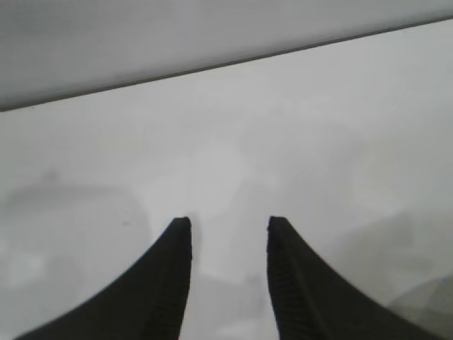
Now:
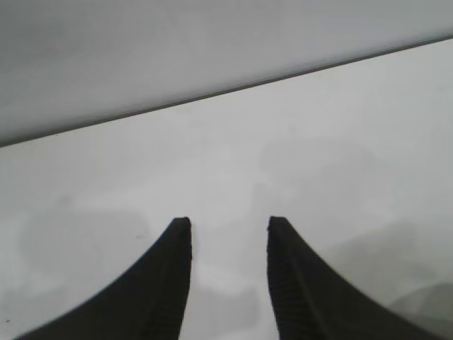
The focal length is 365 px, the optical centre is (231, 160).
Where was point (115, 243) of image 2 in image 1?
[101, 225]
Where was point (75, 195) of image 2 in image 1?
[57, 172]
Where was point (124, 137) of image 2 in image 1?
[112, 110]
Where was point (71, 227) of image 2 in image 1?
[53, 207]
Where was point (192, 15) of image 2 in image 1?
out of view
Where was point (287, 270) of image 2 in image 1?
on the gripper
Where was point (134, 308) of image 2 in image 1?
on the gripper
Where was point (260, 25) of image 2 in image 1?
out of view
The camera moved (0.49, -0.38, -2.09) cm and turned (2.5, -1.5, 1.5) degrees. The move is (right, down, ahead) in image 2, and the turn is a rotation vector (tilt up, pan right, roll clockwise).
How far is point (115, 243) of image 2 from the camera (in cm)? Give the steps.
Match in image 1: (101, 225)
Lens distortion: small
Corrected for the turn = (101, 225) rotated by (-2.5, 1.5, -1.5) degrees = (113, 244)
Disparity in x = 113 - 115 = -2 px, too small to triangulate
Depth: about 25.6 cm
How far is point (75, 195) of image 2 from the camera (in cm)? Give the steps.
Match in image 1: (57, 172)
Lens distortion: small
Corrected for the turn = (57, 172) rotated by (-2.5, 1.5, -1.5) degrees = (69, 192)
Disparity in x = 69 - 75 = -6 px, too small to triangulate
Depth: about 25.9 cm
